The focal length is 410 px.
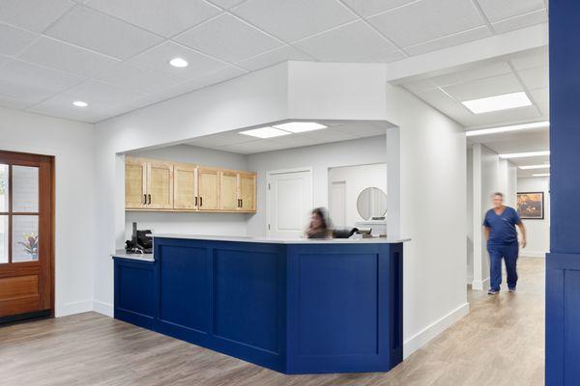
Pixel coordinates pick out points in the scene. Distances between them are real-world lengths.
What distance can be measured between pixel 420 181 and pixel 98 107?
3629mm

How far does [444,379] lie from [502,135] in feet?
13.4

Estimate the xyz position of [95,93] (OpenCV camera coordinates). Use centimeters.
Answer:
(-199, -102, 415)

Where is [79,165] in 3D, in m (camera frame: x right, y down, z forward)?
(-2.72, -0.36, 5.27)

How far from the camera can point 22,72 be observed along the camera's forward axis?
3.59m

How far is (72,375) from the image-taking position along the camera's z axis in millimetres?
3174

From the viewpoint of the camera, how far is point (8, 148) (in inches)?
183

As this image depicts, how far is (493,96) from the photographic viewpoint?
13.1 ft

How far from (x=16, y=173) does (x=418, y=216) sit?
14.9 feet

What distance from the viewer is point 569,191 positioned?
77.6 inches

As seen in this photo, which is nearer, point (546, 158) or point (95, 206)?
point (95, 206)

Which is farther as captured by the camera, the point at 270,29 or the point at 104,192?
the point at 104,192

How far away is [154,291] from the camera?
14.3 feet

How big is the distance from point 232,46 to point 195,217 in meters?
3.97

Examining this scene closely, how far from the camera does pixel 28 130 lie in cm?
483

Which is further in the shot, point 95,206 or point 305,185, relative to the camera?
point 305,185

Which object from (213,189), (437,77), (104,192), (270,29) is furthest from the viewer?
(213,189)

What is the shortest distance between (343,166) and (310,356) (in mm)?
3483

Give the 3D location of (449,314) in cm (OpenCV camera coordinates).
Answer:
(178, 136, 455)

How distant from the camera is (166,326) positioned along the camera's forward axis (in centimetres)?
420

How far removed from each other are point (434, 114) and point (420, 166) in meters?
0.76

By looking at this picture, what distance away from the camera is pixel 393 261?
337 cm

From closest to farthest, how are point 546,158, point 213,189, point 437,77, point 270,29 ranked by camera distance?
point 270,29
point 437,77
point 213,189
point 546,158
